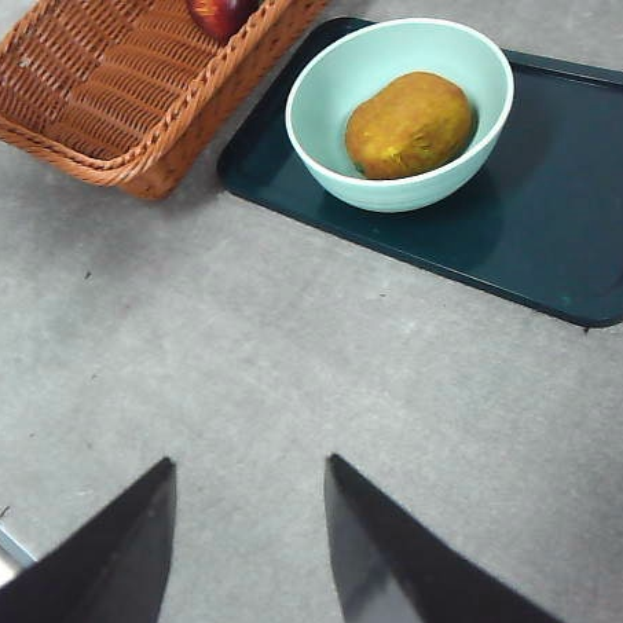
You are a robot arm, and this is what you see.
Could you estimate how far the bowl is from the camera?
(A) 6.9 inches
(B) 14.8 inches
B
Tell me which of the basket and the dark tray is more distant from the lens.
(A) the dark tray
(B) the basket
B
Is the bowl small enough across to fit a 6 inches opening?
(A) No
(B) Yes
B
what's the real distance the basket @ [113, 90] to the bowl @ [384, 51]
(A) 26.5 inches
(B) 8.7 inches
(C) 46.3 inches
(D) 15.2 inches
B
